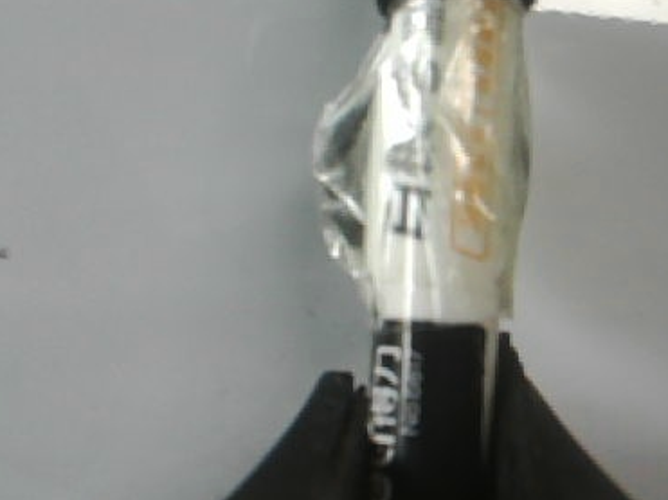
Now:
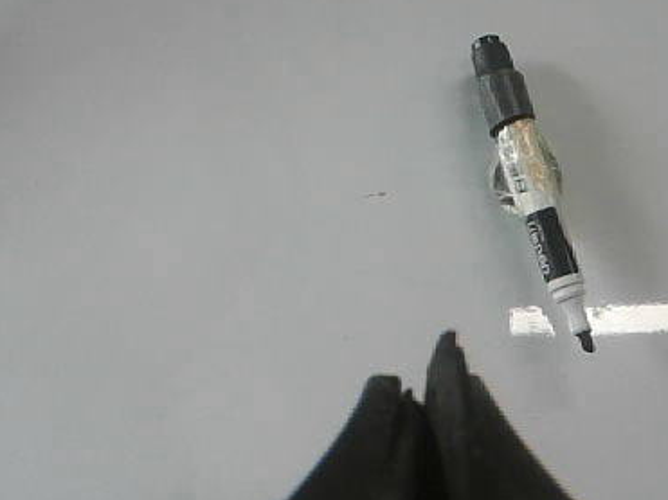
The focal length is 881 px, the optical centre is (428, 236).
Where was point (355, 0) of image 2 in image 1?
out of view
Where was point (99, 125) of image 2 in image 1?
out of view
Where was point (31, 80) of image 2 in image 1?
out of view
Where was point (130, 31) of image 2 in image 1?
out of view
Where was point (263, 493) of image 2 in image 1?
out of view
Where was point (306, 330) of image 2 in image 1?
out of view
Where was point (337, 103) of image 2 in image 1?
out of view
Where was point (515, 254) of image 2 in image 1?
hidden
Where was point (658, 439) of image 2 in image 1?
out of view
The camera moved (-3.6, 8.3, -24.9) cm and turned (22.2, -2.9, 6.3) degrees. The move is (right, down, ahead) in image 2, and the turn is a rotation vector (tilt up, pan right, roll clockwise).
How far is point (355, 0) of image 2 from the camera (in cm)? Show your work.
In image 1: out of view, so can't triangulate
Depth ≈ 39.7 cm
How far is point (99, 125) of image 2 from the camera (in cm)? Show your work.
In image 1: out of view, so can't triangulate
Depth ≈ 39.0 cm
